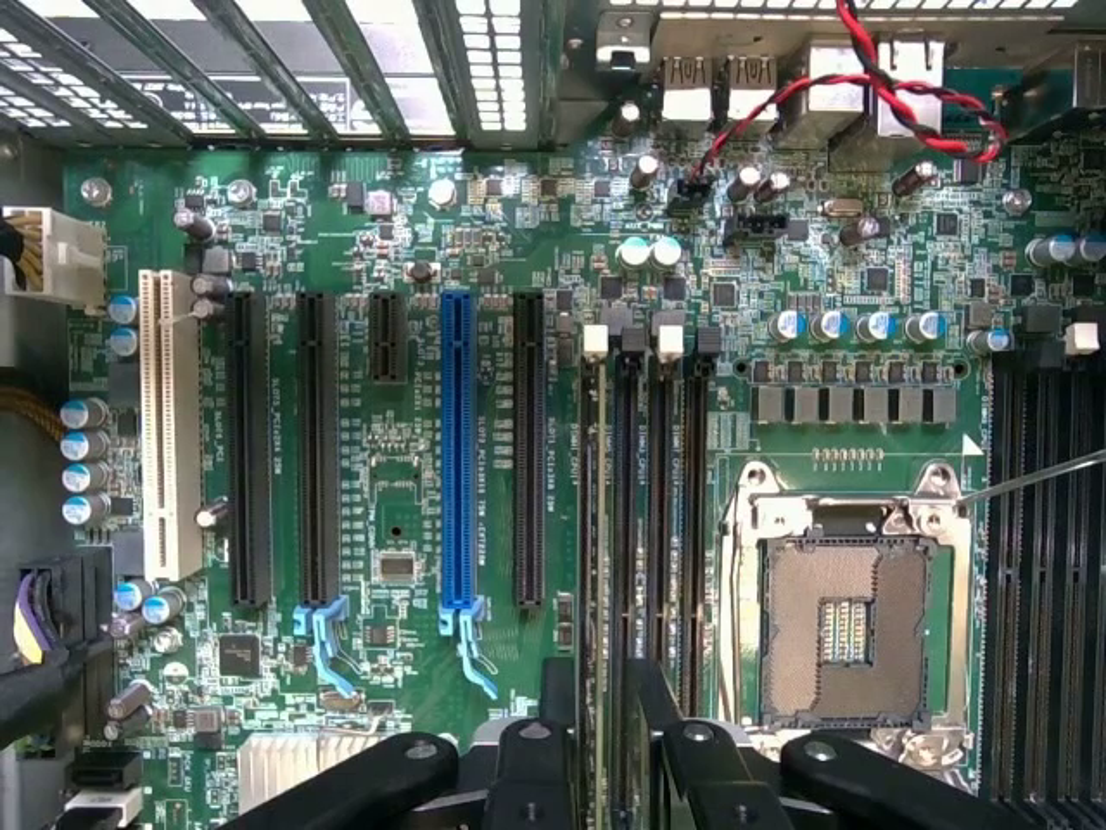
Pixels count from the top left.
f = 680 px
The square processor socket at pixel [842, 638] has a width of 5.0 centimetres.
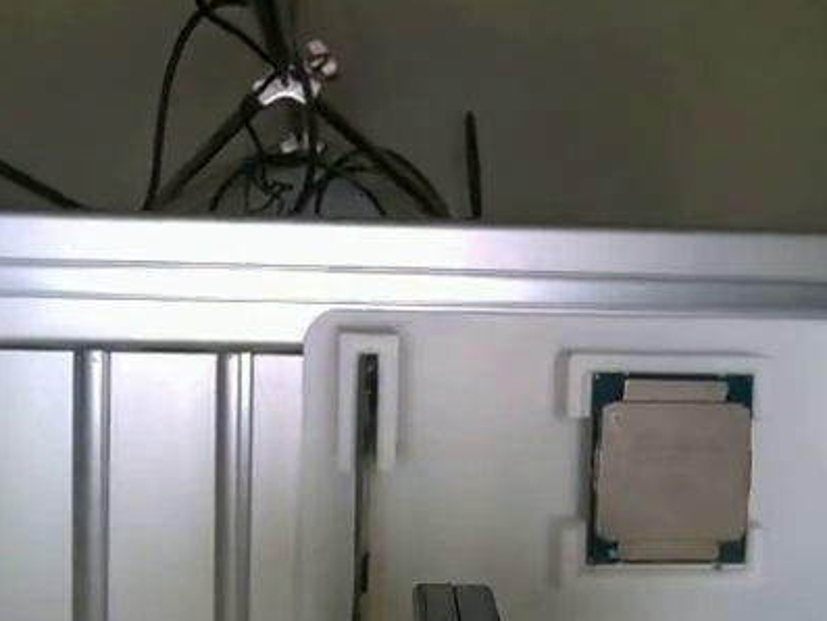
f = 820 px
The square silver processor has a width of 4.2 centimetres.
